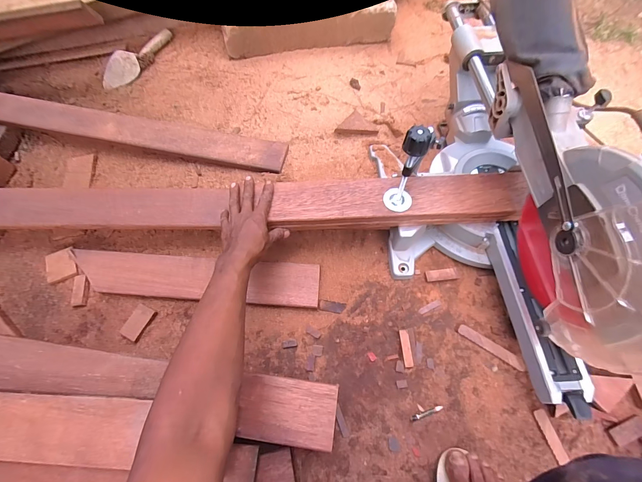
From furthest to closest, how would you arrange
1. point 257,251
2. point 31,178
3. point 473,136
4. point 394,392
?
point 31,178 → point 473,136 → point 394,392 → point 257,251

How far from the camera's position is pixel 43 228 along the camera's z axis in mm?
607

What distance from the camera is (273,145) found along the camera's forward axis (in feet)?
2.364

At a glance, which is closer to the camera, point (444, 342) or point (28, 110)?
point (444, 342)

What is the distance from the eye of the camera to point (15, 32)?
0.788m

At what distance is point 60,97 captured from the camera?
0.822 meters

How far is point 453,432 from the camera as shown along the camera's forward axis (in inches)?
19.74

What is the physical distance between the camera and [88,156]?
743 mm

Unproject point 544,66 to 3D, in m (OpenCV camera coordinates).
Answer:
(0.323, -0.251, 0.429)

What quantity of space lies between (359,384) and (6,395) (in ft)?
1.827

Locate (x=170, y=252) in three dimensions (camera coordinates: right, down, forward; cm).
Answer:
(-32.3, 2.5, 63.6)

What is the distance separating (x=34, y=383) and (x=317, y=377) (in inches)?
18.31

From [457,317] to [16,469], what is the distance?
2.435ft

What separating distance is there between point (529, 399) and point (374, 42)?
3.284 feet

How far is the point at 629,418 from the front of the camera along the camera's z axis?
0.500 m

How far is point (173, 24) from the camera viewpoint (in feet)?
3.050

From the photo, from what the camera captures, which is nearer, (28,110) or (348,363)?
(348,363)

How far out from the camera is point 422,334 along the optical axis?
0.566 m

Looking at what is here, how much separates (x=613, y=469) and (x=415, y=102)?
32.75 inches

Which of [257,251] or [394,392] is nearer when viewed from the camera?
[257,251]

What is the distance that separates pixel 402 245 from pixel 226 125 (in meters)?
0.553

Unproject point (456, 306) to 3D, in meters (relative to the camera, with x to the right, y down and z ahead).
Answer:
(0.267, 0.129, 0.583)

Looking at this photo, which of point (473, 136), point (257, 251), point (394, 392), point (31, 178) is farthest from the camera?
point (31, 178)
